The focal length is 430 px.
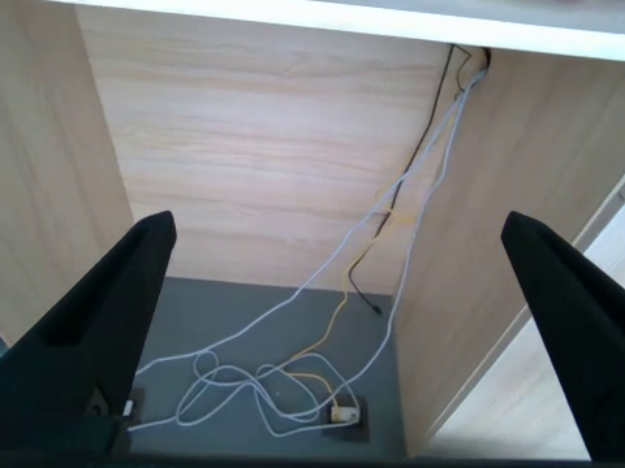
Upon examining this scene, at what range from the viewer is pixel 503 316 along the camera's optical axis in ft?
2.13

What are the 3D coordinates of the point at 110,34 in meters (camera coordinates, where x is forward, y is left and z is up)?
(0.812, 0.367, 0.362)

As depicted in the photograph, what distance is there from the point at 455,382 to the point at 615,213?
1.466 ft

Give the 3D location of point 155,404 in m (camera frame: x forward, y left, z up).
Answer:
(1.032, 0.367, -0.403)

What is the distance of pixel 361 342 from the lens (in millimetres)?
1169

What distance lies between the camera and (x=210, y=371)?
1092 millimetres

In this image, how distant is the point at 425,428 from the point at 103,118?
36.24 inches

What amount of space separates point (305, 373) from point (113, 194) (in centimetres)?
62.3

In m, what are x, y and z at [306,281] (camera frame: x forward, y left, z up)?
(1.245, 0.016, -0.137)

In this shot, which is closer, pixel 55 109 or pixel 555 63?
pixel 555 63

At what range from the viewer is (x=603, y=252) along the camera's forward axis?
0.48m

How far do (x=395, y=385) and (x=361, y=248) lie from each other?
1.156 ft

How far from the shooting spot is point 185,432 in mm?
1000

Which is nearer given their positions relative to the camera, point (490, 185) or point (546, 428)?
point (490, 185)

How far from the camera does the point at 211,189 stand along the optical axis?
1.04 m

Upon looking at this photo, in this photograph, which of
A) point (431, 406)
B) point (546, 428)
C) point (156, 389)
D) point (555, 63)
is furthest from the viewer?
point (156, 389)

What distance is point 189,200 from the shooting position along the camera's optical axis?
1.07 metres

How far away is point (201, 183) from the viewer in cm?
103.1

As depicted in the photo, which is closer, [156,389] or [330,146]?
[330,146]

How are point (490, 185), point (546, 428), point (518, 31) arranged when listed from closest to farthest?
point (518, 31) < point (490, 185) < point (546, 428)

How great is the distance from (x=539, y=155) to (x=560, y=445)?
60.8cm

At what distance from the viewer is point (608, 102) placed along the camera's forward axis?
474mm

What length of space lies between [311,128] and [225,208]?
0.30 metres
